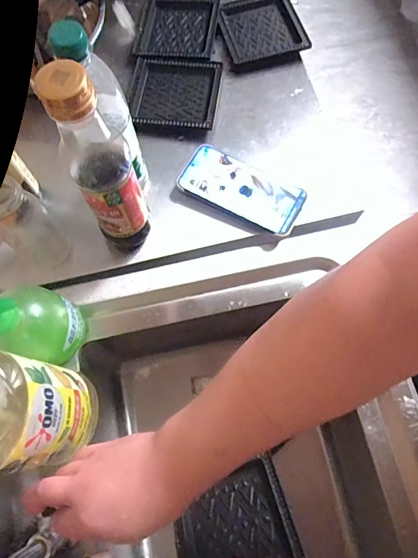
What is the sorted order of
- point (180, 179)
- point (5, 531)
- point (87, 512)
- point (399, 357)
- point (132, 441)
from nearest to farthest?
point (399, 357) → point (87, 512) → point (132, 441) → point (5, 531) → point (180, 179)

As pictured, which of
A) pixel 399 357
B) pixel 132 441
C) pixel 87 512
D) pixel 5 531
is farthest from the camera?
pixel 5 531

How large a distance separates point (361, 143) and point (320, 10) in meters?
0.941

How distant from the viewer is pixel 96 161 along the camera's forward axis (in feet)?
1.218

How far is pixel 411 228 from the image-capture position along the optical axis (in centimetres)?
22.5

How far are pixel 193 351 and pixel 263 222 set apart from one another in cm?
28.5

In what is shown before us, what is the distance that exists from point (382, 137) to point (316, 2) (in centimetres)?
101.9

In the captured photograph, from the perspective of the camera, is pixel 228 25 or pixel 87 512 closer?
pixel 87 512

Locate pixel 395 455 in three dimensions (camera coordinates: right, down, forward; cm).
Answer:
(21.1, 20.0, 45.3)

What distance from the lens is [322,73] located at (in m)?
1.916

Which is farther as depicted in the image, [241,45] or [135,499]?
[241,45]

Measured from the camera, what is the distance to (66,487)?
0.342 metres

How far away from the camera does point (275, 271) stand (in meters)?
0.542

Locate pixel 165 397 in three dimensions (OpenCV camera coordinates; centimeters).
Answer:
(-7.4, 20.3, 68.5)

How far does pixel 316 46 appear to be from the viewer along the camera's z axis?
196.6 cm

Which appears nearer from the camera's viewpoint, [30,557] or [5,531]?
[30,557]

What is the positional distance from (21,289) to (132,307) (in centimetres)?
14.5

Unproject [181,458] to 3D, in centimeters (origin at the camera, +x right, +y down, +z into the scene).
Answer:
(-2.1, 13.9, 31.1)

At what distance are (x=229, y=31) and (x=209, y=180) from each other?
30.0cm

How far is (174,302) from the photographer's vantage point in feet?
1.741

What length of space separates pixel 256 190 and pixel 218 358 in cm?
31.2

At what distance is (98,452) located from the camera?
360 mm

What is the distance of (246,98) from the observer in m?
0.626
